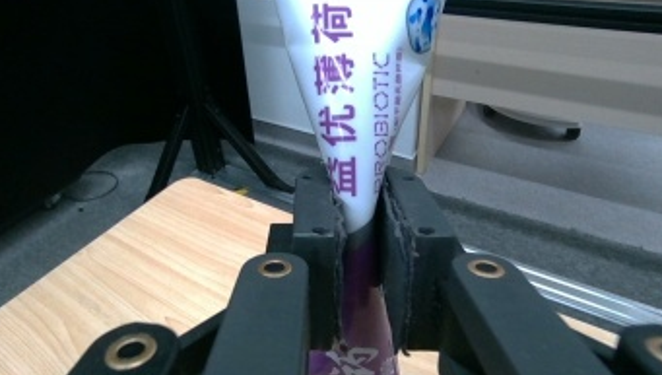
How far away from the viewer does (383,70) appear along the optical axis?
8.0cm

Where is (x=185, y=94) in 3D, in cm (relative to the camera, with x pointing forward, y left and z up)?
(139.4, 49.0, 31.4)

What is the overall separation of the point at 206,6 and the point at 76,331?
1.183m

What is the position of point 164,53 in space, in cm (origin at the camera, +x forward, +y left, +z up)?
(160.9, 65.3, 52.4)

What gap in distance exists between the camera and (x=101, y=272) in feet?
1.472

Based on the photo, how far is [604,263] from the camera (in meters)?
1.184

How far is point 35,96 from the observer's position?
4.163 feet

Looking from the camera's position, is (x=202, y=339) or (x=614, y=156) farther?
(x=614, y=156)

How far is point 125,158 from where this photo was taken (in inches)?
69.67

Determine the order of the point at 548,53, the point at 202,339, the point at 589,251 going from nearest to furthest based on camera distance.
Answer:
the point at 202,339
the point at 548,53
the point at 589,251

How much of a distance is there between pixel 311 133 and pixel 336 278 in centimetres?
158.9

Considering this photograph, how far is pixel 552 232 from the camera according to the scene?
4.204 ft

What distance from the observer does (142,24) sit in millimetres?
1491

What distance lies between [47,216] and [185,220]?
1.314 metres

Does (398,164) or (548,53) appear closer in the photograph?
(548,53)

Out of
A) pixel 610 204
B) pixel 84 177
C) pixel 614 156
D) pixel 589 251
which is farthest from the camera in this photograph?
pixel 84 177

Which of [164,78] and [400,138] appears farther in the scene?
[164,78]

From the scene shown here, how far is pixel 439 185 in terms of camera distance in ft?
4.856

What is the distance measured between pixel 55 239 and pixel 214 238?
1234 mm

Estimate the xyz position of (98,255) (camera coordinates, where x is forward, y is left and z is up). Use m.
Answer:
(0.469, 0.264, -0.077)

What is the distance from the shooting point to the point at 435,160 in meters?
1.597

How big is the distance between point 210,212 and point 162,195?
82 millimetres

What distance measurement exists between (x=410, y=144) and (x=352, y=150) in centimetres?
143.8
